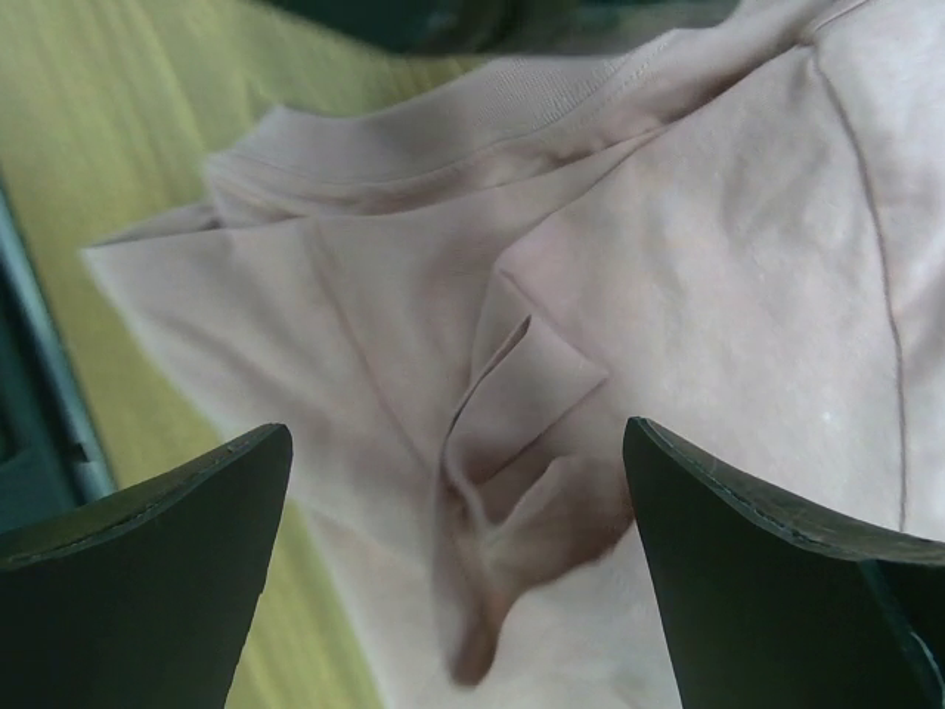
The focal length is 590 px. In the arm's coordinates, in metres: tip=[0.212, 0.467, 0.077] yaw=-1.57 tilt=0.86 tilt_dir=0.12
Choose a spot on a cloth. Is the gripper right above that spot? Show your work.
Cloth: pixel (681, 232)
Where the gripper would land: (478, 413)
Gap right in the image ≈ 0.064 m
Gap up in the image ≈ 0.056 m
Image right, in the arm's axes = (cos(yaw), sin(yaw)) = (cos(-1.57), sin(-1.57)) = (0.001, -1.000)
Image up, in the arm's axes = (-sin(yaw), cos(yaw)) = (1.000, 0.001)
Move = gap right * image right + gap up * image up = 0.064 * (0.001, -1.000) + 0.056 * (1.000, 0.001) = (0.056, -0.064) m
Target = tip + move = (0.212, 0.467) + (0.056, -0.064) = (0.268, 0.403) m
Length of the move = sqrt(0.056^2 + (-0.064)^2) = 0.085 m
Lined up (within 0.02 m)? 0.085 >= 0.02, so no
